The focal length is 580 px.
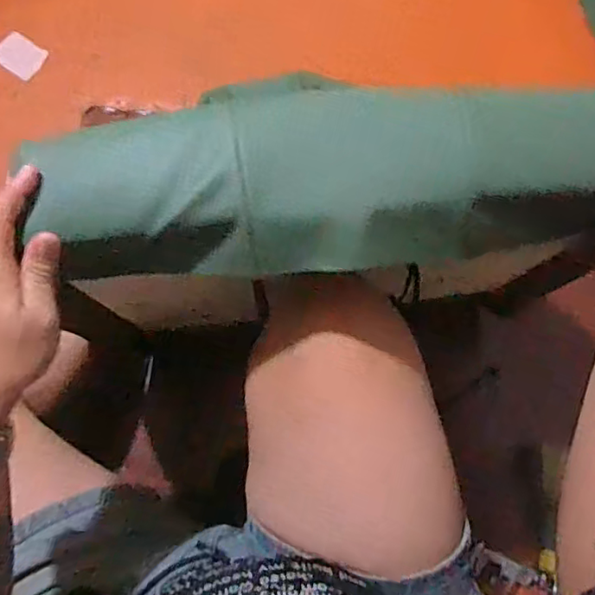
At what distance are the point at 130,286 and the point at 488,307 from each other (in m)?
0.522

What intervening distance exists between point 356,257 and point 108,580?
0.401 m

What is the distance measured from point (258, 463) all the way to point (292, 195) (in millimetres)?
255

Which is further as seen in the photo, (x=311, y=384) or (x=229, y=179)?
(x=311, y=384)

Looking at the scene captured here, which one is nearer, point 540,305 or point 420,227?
point 420,227

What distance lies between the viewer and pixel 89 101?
40.09 inches

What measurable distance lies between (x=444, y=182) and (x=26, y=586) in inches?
20.29

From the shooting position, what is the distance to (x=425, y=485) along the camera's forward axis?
0.489 meters

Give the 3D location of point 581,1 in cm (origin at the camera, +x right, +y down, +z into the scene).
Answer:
(50.6, -52.7, 104.4)

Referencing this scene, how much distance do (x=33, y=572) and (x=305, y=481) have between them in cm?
27.9

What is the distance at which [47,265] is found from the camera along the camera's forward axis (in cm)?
42.5

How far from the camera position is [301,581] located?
1.428 ft

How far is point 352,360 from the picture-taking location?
48.1 centimetres

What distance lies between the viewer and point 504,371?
85.6 cm

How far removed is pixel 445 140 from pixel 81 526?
0.496 m

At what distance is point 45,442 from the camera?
2.202 ft

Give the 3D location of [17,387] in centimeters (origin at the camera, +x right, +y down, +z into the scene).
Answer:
(-19.9, 6.4, 41.4)

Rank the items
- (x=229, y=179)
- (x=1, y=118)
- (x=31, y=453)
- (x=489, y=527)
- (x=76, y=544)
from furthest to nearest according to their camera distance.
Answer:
(x=1, y=118)
(x=489, y=527)
(x=31, y=453)
(x=76, y=544)
(x=229, y=179)

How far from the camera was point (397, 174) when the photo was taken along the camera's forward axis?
1.426 feet

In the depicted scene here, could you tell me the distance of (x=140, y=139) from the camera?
461mm

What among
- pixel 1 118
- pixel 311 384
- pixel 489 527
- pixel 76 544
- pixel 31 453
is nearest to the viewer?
pixel 311 384

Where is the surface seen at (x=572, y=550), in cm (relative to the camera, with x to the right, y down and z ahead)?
(20.2, 18.6, 42.7)

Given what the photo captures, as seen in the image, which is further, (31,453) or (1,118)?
(1,118)
